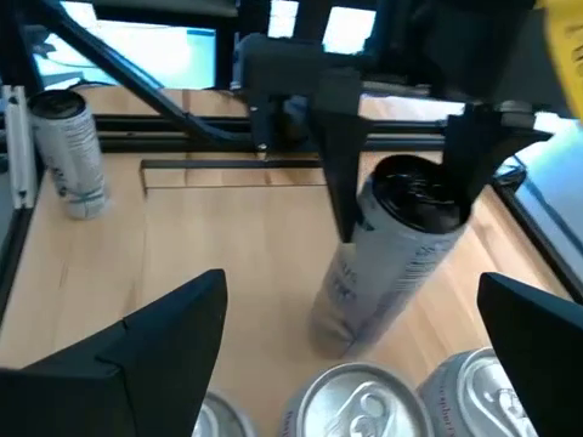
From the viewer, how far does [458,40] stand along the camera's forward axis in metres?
0.143

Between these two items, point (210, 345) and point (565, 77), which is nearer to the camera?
point (210, 345)

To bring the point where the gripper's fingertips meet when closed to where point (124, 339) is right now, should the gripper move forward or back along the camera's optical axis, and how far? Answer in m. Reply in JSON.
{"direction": "back", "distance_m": 0.039}

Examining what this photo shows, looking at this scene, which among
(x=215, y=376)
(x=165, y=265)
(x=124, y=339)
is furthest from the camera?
(x=165, y=265)

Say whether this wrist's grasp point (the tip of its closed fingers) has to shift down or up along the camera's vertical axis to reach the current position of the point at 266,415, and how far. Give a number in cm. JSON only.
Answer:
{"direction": "down", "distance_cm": 11.3}

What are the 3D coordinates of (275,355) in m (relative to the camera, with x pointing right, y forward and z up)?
(-0.011, 0.291, -0.100)

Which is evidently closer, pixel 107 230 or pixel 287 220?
pixel 287 220

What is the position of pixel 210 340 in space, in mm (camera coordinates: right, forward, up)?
(-19, 95, -29)

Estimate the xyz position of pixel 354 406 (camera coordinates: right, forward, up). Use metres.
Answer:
(0.026, 0.157, -0.076)

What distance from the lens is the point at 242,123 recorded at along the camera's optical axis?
69.4cm

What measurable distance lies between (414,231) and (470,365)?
0.068 metres

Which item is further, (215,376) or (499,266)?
(499,266)

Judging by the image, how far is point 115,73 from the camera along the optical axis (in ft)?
1.752

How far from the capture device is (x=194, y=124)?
614mm

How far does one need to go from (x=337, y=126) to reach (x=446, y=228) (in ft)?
0.234

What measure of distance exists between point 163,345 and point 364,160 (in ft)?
2.172

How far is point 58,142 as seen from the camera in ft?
1.442

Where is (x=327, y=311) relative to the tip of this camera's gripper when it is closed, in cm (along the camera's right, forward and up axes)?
(0.4, 15.6, -4.4)

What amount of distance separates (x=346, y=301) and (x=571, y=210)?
2410 millimetres

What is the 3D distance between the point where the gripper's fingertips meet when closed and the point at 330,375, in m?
0.075

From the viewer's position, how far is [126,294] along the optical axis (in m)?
0.469

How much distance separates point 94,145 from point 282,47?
391 millimetres

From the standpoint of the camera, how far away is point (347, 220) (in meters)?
0.203

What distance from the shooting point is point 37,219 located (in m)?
0.522

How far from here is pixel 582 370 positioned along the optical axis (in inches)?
2.60

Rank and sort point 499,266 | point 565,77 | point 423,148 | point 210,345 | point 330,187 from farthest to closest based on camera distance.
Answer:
point 423,148 → point 499,266 → point 330,187 → point 565,77 → point 210,345

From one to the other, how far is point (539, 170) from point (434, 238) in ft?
8.483
